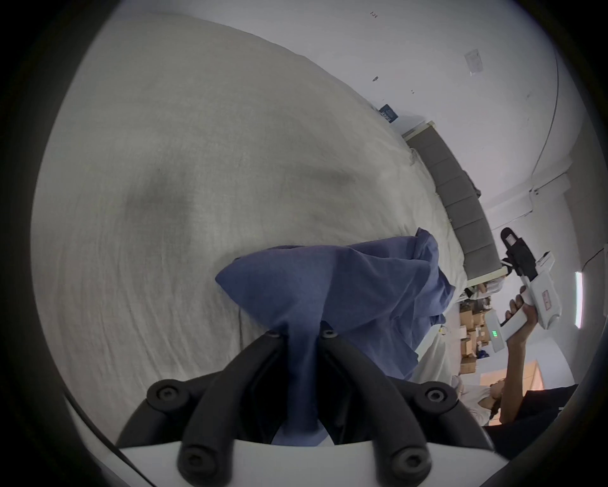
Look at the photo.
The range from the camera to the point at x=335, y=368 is 6.3 centimeters.
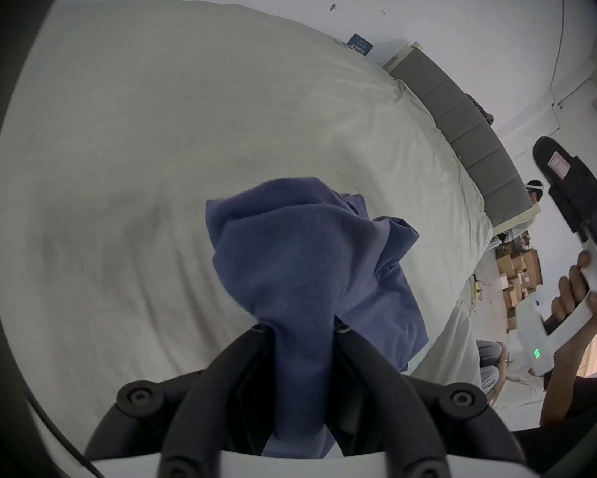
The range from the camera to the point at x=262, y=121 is 22.7 centimeters.
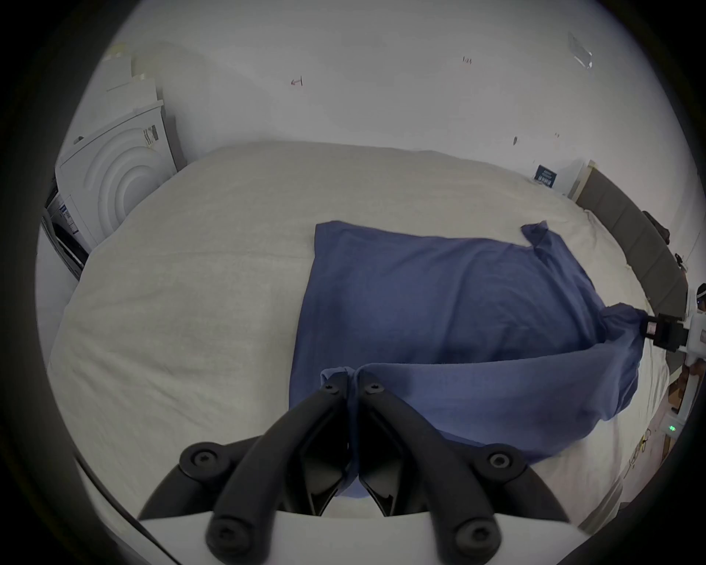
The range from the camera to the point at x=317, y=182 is 42.2 centimeters.
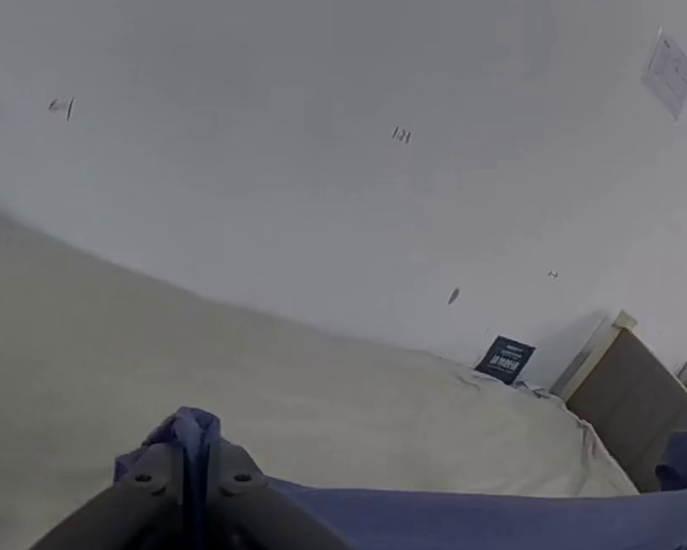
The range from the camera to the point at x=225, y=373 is 80.6 centimeters.
